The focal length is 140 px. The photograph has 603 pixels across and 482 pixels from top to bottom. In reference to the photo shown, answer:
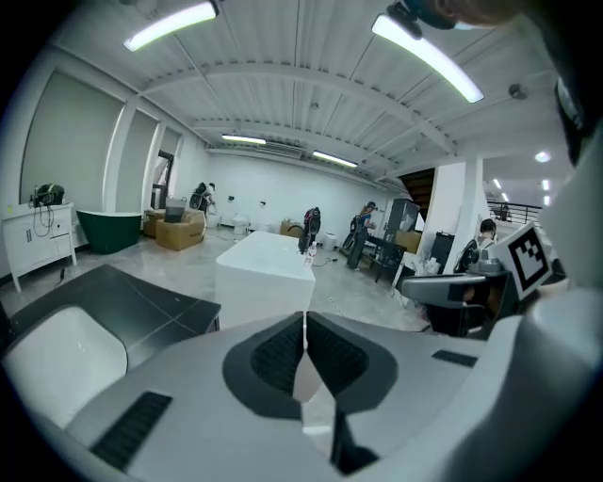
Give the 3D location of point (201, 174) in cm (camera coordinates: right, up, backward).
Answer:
(-326.6, 220.3, -379.7)

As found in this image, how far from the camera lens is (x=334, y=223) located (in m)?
4.62

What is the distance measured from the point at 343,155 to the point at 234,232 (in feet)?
12.15

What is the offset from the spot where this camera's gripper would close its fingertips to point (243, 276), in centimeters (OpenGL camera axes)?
(-40.5, -18.3, -80.9)

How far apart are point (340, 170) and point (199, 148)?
4.47m

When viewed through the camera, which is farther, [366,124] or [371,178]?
[371,178]

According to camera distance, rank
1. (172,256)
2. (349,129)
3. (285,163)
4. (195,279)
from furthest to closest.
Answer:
(285,163)
(349,129)
(172,256)
(195,279)

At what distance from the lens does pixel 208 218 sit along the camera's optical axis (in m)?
3.72

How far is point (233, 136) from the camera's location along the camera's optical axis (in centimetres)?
279.9

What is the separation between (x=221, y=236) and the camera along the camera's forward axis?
131.68 inches

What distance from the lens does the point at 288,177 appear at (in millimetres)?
4279

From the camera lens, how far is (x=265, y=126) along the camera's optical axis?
2.66m

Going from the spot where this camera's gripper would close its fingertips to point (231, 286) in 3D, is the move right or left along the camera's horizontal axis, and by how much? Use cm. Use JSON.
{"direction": "left", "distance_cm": 51.2}

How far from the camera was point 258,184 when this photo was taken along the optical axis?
4.29m

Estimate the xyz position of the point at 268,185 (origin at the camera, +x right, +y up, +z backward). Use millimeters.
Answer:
(-1043, 1808, -4315)

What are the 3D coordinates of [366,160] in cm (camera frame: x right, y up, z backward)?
(157.8, 197.1, -296.4)

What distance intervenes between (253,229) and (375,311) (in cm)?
392.1

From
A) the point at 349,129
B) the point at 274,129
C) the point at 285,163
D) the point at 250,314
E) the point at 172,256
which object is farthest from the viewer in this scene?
the point at 285,163

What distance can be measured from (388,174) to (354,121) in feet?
6.10

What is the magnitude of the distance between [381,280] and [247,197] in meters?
4.45

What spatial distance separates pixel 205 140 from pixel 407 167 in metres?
5.47

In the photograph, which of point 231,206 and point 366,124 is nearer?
point 366,124

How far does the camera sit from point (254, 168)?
4171 mm

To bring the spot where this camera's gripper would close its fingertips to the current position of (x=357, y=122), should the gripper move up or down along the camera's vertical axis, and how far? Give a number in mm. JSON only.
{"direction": "up", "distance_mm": 2218}

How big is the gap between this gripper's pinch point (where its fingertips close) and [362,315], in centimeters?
180.1

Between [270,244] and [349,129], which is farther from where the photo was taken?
[349,129]

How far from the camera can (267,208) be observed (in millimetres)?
4466
